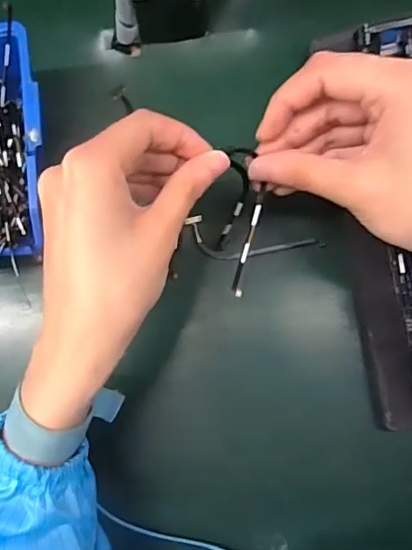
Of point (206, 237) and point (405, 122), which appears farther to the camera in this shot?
point (206, 237)

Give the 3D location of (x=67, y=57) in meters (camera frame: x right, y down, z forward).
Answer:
(-0.093, -0.142, 0.351)

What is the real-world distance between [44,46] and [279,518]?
1.149ft

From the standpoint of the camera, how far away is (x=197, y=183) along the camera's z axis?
24.3 cm

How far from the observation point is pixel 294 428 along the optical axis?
13.12 inches

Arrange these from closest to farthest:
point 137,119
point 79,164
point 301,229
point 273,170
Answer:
point 79,164
point 137,119
point 273,170
point 301,229

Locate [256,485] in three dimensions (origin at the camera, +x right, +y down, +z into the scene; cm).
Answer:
(3.4, 14.1, 32.7)

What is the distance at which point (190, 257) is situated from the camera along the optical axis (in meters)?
0.337

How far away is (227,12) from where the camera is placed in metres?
0.349

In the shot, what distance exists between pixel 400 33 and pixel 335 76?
0.407ft

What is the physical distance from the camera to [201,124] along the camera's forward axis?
378mm

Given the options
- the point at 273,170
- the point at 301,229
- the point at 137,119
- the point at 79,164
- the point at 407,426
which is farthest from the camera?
the point at 301,229

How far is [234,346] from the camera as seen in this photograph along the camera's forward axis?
344mm

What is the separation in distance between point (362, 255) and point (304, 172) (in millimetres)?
94

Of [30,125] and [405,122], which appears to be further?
[30,125]

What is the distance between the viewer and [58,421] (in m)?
0.214

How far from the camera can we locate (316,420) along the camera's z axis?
1.086ft

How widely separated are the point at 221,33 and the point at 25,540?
323 millimetres

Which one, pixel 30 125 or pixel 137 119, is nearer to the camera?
pixel 137 119

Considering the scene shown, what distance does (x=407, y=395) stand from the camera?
0.308m

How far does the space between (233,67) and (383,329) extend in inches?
7.75

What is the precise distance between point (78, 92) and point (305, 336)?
0.223m

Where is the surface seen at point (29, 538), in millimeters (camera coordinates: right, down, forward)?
(-86, 129, 226)
